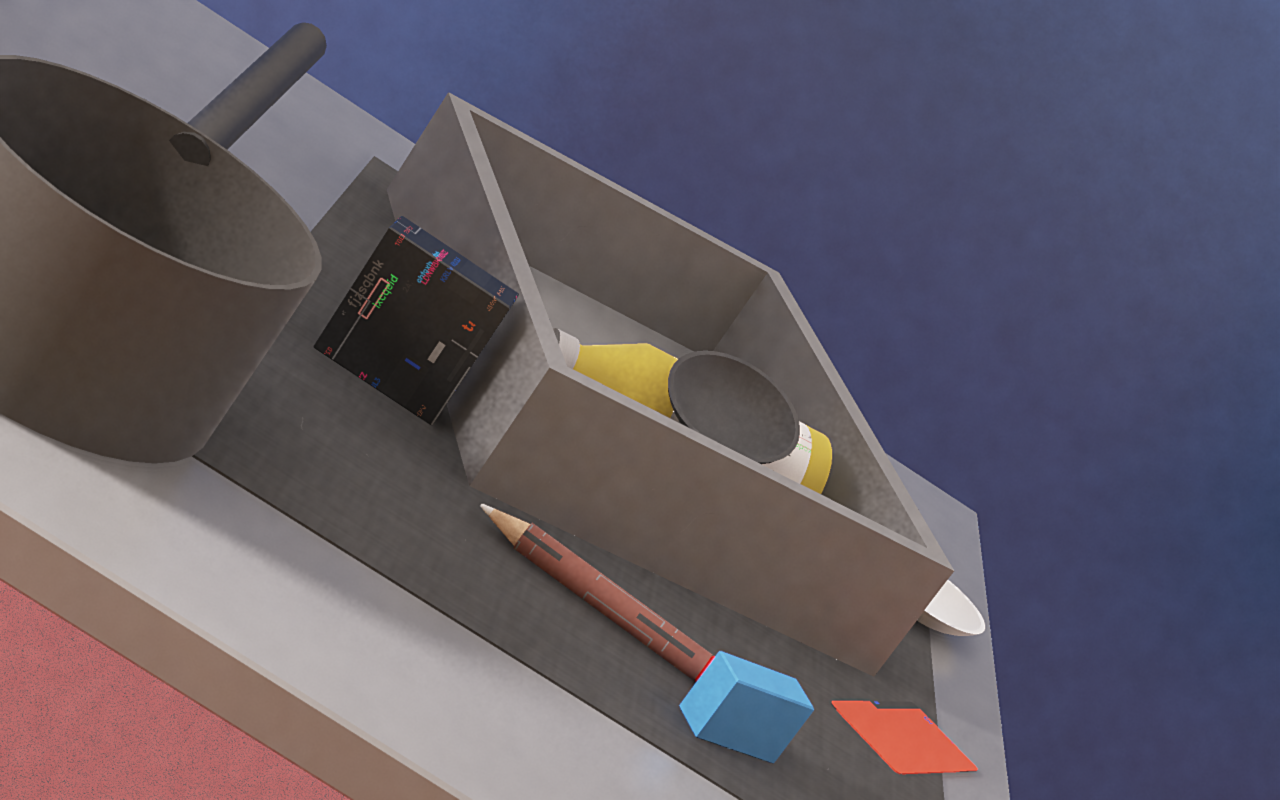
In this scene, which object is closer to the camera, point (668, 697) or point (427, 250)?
point (668, 697)

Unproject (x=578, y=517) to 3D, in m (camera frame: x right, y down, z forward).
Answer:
(-0.031, 0.060, 1.253)

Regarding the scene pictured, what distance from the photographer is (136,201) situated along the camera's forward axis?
114.5 centimetres

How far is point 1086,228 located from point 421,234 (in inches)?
99.44

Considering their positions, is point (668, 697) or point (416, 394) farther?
point (416, 394)

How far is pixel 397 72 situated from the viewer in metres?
3.760

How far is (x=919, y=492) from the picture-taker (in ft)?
5.547

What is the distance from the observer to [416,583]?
43.39 inches

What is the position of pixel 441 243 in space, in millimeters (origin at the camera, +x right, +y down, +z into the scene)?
(-102, -80, 1268)

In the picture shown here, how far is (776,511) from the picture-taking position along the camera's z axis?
1.276 m

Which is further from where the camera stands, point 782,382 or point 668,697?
point 782,382

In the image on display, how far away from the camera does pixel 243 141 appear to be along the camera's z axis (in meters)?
1.481

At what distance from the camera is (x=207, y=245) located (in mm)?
1142

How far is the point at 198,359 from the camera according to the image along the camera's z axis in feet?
3.355

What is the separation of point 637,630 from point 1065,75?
8.426 feet

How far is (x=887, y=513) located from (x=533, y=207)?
34.2 cm

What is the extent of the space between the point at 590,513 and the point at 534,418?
2.53 inches
